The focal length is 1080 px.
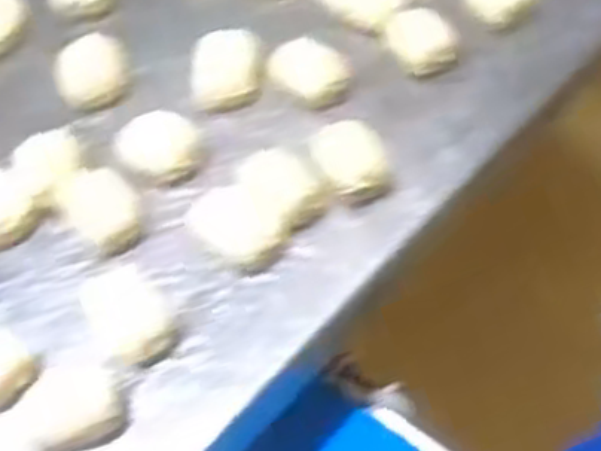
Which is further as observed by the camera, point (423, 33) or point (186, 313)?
point (423, 33)

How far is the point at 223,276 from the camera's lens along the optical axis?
0.737m

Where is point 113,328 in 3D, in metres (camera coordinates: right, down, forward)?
(-0.122, 0.068, 0.732)

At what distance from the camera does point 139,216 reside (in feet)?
2.528

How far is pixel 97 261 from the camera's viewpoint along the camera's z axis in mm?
750

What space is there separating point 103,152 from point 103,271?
0.352ft

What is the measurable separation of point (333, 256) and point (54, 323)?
0.191 metres

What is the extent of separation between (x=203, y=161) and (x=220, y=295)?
11.1cm

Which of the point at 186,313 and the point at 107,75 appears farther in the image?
the point at 107,75

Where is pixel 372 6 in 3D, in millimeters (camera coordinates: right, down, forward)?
(57, -173, 858)

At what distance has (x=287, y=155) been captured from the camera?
777 mm

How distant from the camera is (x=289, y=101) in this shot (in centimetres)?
81.2

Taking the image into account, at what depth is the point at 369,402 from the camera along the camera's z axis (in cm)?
78.8

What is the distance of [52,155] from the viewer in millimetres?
802

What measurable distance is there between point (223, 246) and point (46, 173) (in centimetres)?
15.2

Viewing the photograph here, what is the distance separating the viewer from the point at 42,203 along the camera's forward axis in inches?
30.37

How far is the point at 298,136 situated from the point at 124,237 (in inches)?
5.63

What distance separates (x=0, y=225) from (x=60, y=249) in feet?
0.144

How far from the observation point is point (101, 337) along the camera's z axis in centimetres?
73.1

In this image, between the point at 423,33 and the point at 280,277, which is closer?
the point at 280,277

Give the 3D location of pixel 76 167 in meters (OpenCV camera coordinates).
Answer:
(-0.157, -0.041, 0.794)
